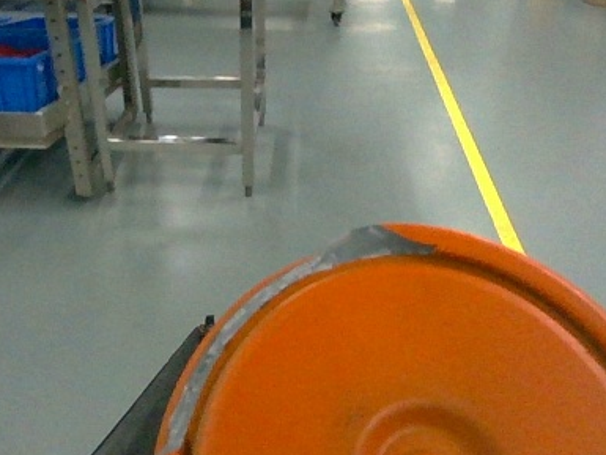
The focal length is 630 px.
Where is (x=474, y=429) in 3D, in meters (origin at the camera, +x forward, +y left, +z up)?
(0.076, -0.020, -0.024)

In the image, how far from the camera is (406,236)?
0.075m

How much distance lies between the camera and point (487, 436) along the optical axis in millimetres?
76

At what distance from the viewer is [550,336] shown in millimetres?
73

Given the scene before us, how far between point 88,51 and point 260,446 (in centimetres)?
194.6

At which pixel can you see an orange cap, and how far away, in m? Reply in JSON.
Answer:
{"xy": [436, 432], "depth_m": 0.077}

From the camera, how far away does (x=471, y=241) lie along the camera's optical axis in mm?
73

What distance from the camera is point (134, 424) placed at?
0.255ft

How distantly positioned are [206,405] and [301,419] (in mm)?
11

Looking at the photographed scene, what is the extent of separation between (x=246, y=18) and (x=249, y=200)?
0.607m

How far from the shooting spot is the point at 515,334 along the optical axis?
0.074 m

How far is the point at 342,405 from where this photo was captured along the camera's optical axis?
0.255 feet

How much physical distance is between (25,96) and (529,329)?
1890 mm

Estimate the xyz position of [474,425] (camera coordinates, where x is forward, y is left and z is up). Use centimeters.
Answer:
(7.6, -2.0, -2.3)

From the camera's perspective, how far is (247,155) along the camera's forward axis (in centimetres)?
203.4
